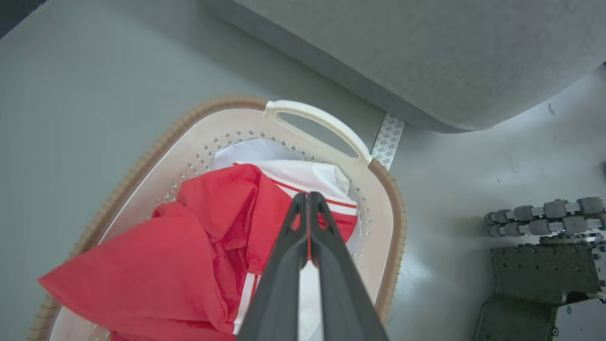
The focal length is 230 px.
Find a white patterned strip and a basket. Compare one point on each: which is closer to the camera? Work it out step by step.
White patterned strip: pixel (387, 141), depth ≈ 40.9 cm
Basket: pixel (312, 111), depth ≈ 20.3 cm
Comparison: 20.3 < 40.9
Closer: basket
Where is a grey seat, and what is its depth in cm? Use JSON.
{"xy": [426, 57], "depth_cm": 24.0}
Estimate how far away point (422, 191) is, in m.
0.405
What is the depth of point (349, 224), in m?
0.257
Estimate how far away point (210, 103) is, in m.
0.206
